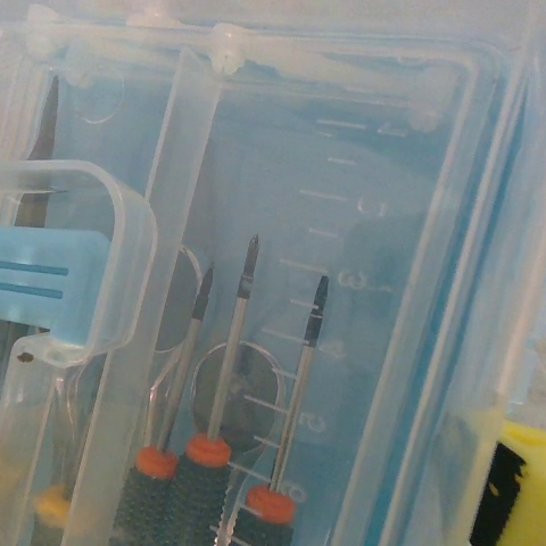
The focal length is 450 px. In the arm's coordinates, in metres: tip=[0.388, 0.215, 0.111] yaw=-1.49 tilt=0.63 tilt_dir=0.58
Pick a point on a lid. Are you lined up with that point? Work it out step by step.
Lid: pixel (366, 205)
Going straight down, the gripper lands at: (292, 381)
Offset right in the picture ~ 0.030 m
Offset up in the picture ~ 0.069 m
Picture right, in the arm's axes = (cos(yaw), sin(yaw)) = (cos(-1.49), sin(-1.49)) = (0.081, -0.997)
Picture up, in the arm's axes = (-sin(yaw), cos(yaw)) = (0.997, 0.081)
Move = offset right * picture right + offset up * picture up = 0.030 * (0.081, -0.997) + 0.069 * (0.997, 0.081) = (0.071, -0.024) m
Goal = tip + move = (0.388, 0.215) + (0.071, -0.024) = (0.459, 0.191) m
Length of the move = sqrt(0.071**2 + (-0.024)**2) = 0.075 m
Lined up (within 0.02 m)? 0.075 >= 0.02, so no
